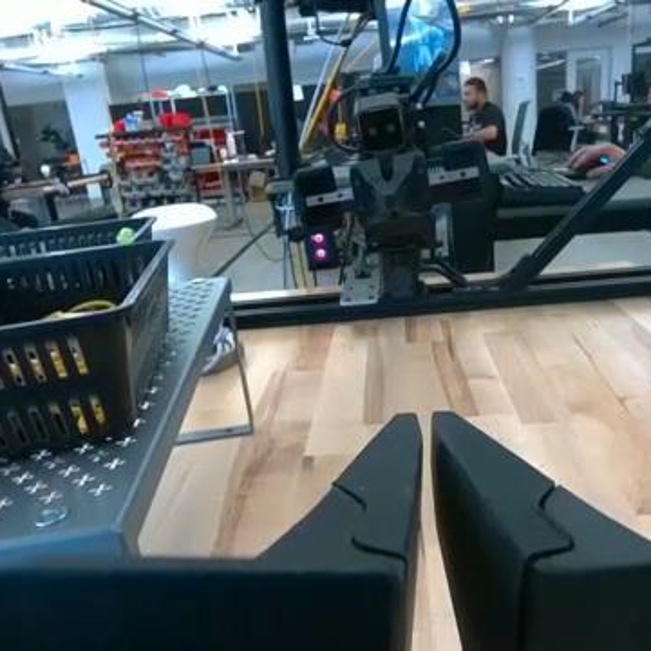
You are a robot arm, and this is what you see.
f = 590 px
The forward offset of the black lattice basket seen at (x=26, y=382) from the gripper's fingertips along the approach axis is 0.098 m.
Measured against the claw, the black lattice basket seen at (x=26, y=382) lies left.
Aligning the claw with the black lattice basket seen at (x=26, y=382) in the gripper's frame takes 0.138 m to the left and 0.035 m down.
